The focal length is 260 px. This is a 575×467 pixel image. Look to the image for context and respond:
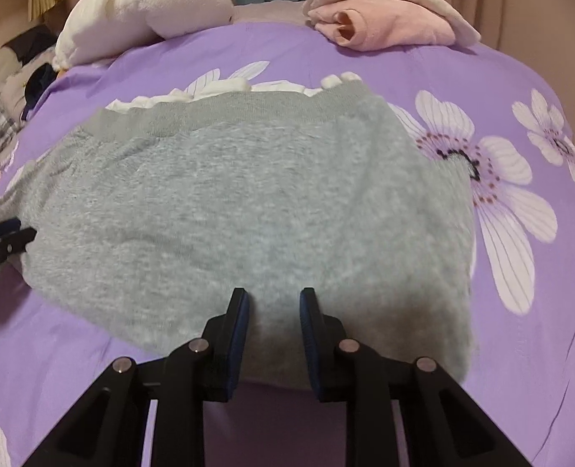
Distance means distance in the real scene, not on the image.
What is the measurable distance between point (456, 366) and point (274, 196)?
0.428ft

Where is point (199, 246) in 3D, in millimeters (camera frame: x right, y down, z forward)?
(-46, 7, 130)

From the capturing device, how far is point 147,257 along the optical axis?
123mm

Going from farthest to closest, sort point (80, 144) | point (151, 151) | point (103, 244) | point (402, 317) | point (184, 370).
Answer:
1. point (80, 144)
2. point (151, 151)
3. point (103, 244)
4. point (402, 317)
5. point (184, 370)

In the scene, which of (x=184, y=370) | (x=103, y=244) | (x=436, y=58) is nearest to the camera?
(x=184, y=370)

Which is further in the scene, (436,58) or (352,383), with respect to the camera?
(436,58)

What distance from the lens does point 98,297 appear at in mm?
107

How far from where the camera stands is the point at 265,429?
0.280ft

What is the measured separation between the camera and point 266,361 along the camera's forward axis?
10.3cm

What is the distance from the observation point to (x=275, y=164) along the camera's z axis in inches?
6.44

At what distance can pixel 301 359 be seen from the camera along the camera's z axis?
0.337 ft

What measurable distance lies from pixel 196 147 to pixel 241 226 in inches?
3.40

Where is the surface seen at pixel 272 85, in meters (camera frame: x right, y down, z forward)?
(-0.017, -0.176, 0.270)

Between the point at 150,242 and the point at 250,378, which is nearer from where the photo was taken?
the point at 250,378

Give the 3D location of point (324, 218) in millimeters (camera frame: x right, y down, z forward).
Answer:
(20, -8, 137)

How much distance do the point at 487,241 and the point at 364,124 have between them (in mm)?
119

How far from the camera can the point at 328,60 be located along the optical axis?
280 mm

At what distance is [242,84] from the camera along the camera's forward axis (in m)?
0.212

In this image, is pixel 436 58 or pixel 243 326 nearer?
pixel 243 326

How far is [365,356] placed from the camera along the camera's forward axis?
7.2 cm

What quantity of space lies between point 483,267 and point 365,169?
0.317ft

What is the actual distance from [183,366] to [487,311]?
0.150 metres

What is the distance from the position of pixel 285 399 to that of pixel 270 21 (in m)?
0.651
